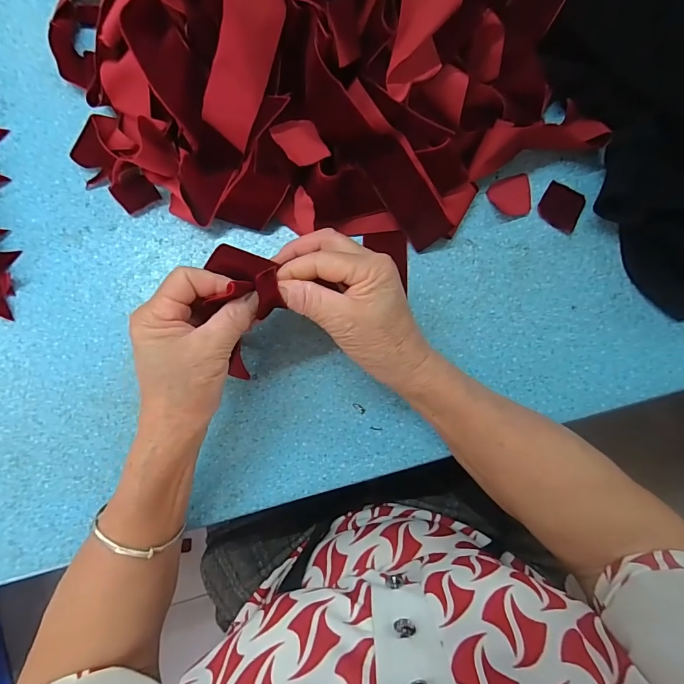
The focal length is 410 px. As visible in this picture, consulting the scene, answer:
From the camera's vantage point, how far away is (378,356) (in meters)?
0.27

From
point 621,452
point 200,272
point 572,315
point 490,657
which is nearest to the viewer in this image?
point 490,657

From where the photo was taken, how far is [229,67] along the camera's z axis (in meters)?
0.27

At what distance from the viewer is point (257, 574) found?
16.09 inches

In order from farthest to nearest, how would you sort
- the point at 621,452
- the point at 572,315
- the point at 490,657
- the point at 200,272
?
1. the point at 621,452
2. the point at 572,315
3. the point at 200,272
4. the point at 490,657

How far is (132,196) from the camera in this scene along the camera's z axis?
361 mm

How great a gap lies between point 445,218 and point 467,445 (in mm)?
172

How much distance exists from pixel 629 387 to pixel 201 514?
36.2cm

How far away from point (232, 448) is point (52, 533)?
0.560 ft

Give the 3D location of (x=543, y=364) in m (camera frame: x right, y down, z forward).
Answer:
(0.164, 0.018, 0.329)

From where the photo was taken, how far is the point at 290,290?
26.6cm

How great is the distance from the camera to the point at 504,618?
231 millimetres

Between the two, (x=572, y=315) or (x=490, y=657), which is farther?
(x=572, y=315)

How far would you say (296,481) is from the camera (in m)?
0.34

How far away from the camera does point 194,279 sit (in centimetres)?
26.2

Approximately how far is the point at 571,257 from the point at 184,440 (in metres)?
0.33

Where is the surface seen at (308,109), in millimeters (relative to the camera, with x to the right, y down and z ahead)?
(-25, -173, 302)

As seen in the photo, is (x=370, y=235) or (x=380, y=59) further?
(x=370, y=235)

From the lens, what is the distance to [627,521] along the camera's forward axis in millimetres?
258

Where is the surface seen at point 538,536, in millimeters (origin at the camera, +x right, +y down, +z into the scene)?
(142, 141, 293)

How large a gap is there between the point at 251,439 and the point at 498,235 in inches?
10.57

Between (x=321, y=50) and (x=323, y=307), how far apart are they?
6.60 inches

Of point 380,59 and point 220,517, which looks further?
point 220,517
